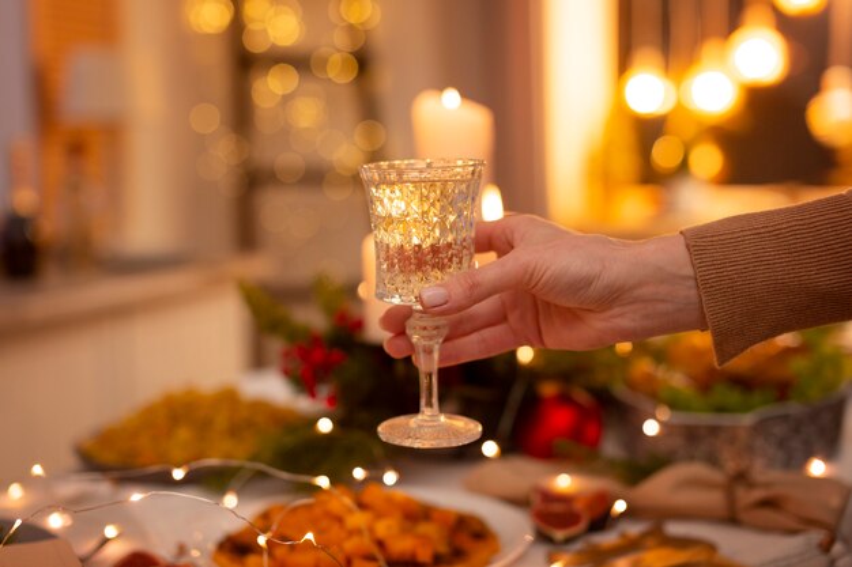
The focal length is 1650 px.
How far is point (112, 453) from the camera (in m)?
1.393
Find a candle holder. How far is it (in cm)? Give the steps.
Pixel: (570, 507)
Edge pixels: (530, 509), (619, 511)
Apparent size = sqrt((619 - 530)**2 + (511 - 509)**2) = 89 px
True size ~ 6.7 cm
Depth = focal length * true size / apparent size = 1650 * 6.7 / 89 = 124.2 cm
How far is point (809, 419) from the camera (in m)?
1.409
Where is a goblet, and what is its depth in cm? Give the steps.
Pixel: (418, 263)
Edge pixels: (421, 159), (426, 448)
Apparent size = sqrt((426 - 421)**2 + (448 - 159)**2) = 289 px
True size ~ 18.8 cm
Depth = focal length * true size / apparent size = 1650 * 18.8 / 289 = 107.3 cm
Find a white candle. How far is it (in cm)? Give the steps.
Pixel: (369, 294)
Edge pixels: (366, 235), (374, 343)
Apparent size = sqrt((374 - 366)**2 + (343 - 235)**2) = 108 px
True size ~ 9.1 cm
Depth = focal length * true size / apparent size = 1650 * 9.1 / 108 = 139.0 cm
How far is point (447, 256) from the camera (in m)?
1.082
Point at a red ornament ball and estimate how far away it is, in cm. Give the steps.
Pixel: (561, 420)
Edge pixels: (519, 437), (599, 405)
Apparent size = sqrt((599 - 519)**2 + (437 - 405)**2) = 86 px
True size ~ 7.6 cm
Depth = focal length * true size / apparent size = 1650 * 7.6 / 86 = 145.8 cm
